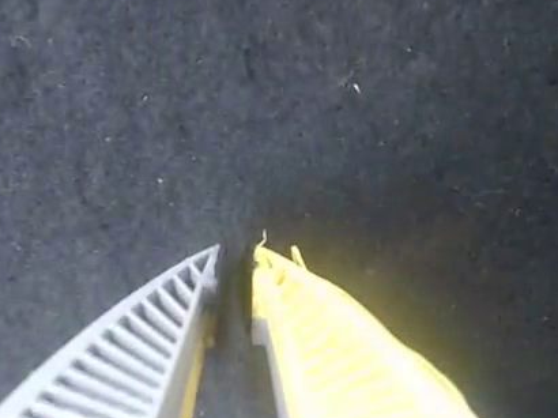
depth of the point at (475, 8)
Roughly 5.3 in.
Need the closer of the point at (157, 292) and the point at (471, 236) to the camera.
The point at (157, 292).
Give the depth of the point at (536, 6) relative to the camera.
Roughly 5.3 in.
